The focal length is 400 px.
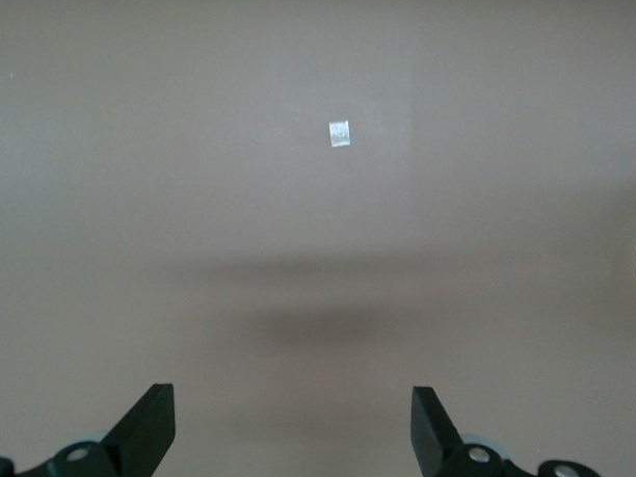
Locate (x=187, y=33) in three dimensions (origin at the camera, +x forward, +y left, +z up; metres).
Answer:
(0.501, 0.162, 0.255)

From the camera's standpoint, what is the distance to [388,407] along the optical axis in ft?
1.849

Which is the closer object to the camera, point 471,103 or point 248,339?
point 471,103

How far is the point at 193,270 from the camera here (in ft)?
1.781

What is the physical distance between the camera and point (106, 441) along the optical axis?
4.55 inches

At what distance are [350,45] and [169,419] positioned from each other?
476 millimetres

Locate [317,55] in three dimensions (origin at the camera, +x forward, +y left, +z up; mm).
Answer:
(501, 1, 227)

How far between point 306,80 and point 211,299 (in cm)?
31.3

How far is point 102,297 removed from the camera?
55.2 centimetres

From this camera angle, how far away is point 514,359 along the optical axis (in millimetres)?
550

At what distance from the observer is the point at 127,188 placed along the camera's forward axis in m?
0.530

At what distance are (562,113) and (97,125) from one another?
594mm

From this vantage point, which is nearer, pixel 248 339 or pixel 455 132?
pixel 455 132

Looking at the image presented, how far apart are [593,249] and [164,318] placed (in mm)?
585

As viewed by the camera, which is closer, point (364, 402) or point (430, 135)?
point (430, 135)

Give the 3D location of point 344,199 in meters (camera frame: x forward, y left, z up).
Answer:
(0.525, -0.034, 0.051)

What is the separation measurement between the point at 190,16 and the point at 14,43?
0.745 feet

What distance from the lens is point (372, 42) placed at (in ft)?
1.632

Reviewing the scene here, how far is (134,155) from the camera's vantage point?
0.523 metres

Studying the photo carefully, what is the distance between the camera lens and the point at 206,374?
0.563 m

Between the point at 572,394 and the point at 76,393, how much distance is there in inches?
27.67
